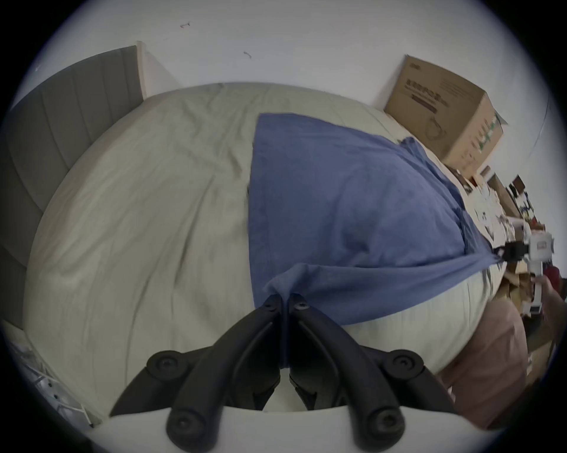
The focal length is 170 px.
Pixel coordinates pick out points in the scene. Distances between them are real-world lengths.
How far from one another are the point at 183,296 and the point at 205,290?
0.073 ft

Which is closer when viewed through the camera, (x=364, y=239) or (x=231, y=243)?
(x=231, y=243)

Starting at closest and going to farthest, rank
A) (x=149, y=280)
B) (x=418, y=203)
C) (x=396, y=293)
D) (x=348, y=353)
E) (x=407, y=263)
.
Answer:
(x=348, y=353)
(x=149, y=280)
(x=396, y=293)
(x=407, y=263)
(x=418, y=203)

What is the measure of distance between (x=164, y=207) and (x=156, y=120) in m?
0.372

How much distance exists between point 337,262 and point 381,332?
97mm

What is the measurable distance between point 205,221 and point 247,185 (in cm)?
7.2

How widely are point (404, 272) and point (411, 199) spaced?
164 mm

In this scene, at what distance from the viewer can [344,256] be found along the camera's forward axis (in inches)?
6.93

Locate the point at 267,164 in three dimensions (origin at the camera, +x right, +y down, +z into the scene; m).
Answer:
(-0.025, -0.095, 0.241)

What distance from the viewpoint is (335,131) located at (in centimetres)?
34.7

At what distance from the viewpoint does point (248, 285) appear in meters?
0.142

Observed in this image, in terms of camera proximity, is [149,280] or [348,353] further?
[149,280]

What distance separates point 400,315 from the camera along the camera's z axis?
150mm

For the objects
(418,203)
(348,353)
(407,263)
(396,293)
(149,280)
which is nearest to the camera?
(348,353)

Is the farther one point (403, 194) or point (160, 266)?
point (403, 194)

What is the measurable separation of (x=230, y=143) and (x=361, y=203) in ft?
0.772

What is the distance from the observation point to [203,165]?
0.220 metres

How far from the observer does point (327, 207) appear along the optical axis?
0.693 ft

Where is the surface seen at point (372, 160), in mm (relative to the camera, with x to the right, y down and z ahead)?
(182, -136, 295)

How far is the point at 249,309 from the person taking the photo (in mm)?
130

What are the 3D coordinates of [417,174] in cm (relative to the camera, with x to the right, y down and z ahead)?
(32.7, -13.1, 31.4)

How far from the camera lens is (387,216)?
216mm

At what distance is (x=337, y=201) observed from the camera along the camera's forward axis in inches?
8.63
